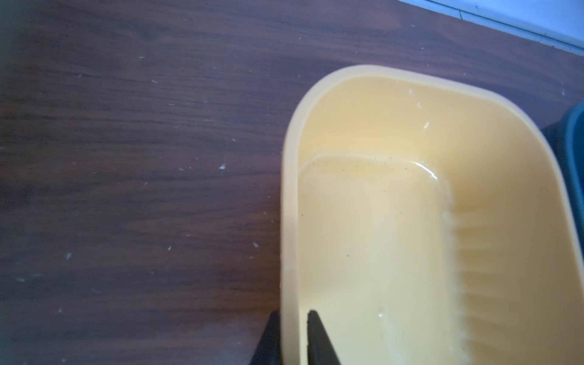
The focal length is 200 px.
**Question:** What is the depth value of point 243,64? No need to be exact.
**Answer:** 6 inches

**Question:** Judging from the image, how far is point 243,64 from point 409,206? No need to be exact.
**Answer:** 6 inches

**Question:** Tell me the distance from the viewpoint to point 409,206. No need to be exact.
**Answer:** 6 inches

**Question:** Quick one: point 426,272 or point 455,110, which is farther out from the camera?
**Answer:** point 426,272

